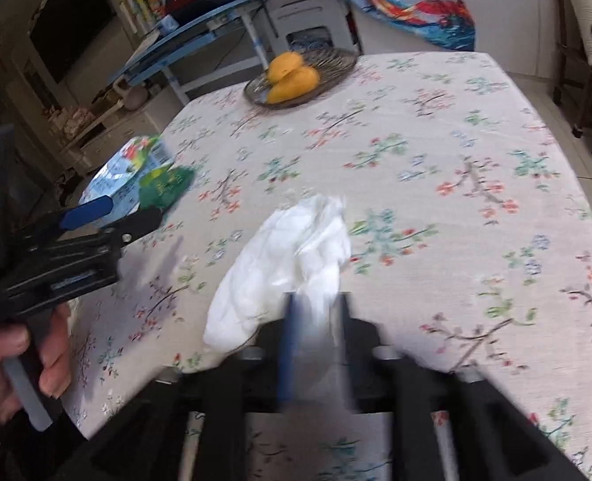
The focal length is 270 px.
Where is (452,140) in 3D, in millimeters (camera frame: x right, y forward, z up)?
(115, 167, 75)

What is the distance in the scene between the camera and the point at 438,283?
12.0 cm

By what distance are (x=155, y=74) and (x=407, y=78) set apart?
1.66 metres

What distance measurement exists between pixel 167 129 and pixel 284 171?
0.28 meters

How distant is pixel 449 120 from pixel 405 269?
0.14 metres

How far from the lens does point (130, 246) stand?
0.783 ft

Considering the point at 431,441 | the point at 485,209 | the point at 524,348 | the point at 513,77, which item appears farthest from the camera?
the point at 513,77

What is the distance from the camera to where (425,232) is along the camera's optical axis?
13.9 cm

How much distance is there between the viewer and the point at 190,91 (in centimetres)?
139.0

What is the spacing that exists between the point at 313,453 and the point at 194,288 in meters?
0.13

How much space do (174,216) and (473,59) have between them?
0.38 m

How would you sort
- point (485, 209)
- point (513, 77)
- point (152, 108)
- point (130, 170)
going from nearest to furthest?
point (485, 209) → point (130, 170) → point (513, 77) → point (152, 108)

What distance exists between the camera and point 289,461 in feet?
0.32

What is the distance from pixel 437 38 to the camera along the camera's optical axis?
0.68 m

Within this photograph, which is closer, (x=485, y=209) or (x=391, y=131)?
(x=485, y=209)

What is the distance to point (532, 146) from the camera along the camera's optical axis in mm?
136

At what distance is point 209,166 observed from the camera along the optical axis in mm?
261

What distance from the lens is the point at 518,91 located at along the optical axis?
0.17 m

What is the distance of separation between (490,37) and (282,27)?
844mm

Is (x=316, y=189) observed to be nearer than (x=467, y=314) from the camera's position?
No

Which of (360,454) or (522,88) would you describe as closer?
(360,454)

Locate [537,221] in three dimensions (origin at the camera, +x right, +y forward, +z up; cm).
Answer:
(13.8, 11.0, 1.0)

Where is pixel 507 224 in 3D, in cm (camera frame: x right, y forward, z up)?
(11.8, 11.9, 0.9)
